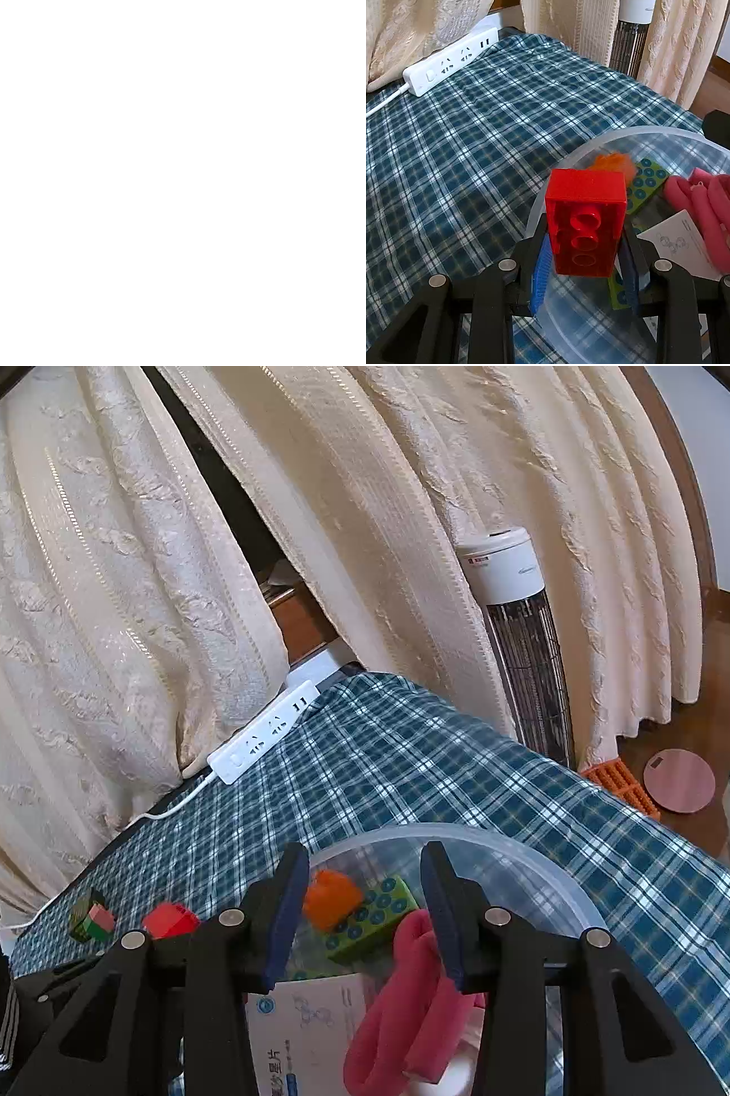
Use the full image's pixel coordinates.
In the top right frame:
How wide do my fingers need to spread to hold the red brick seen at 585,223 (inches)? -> 1.3 inches.
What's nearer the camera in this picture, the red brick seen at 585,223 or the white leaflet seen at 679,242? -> The red brick.
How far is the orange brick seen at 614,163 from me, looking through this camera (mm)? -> 184 millimeters.
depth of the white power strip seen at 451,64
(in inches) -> 12.4 inches.
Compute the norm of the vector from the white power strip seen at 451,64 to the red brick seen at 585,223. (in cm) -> 35.4 centimeters.
